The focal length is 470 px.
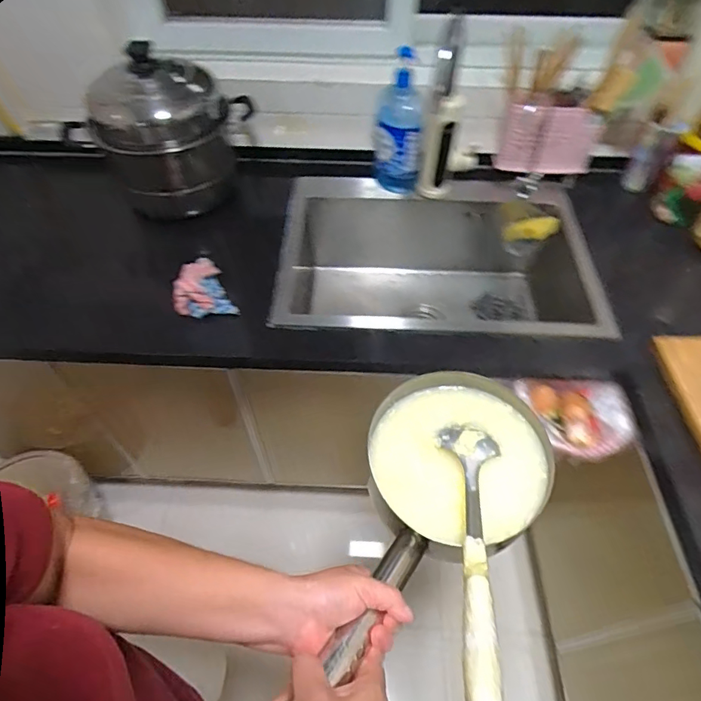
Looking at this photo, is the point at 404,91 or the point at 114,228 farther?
the point at 114,228

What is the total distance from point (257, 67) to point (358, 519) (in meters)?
1.139

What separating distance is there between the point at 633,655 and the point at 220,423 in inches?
44.13

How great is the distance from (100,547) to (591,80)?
108.6 centimetres

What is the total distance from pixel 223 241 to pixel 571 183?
2.481 ft

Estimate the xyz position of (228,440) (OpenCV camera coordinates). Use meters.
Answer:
(-0.304, 0.226, 1.184)

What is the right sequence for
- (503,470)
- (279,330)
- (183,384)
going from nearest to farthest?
(503,470)
(279,330)
(183,384)

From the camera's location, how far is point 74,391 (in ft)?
3.545

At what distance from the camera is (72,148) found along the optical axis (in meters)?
1.084

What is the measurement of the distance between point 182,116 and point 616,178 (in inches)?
34.22

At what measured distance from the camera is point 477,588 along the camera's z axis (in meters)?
0.397

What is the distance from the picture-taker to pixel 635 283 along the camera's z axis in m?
1.029

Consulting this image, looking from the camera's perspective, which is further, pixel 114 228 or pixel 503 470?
pixel 114 228

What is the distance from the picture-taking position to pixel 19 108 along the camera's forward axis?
3.493 ft

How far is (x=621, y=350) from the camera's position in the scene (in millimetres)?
1042

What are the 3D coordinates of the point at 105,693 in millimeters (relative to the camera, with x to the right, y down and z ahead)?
(-130, 182, 251)

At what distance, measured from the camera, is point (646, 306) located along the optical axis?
1.017 meters

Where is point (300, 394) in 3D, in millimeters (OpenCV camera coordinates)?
(-118, 104, 1112)

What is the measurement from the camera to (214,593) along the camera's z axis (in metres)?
0.376

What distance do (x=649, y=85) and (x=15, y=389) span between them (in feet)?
4.655

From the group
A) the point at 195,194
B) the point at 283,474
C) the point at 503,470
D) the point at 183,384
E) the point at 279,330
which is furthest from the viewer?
the point at 283,474

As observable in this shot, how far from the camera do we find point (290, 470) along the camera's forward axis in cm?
121.3
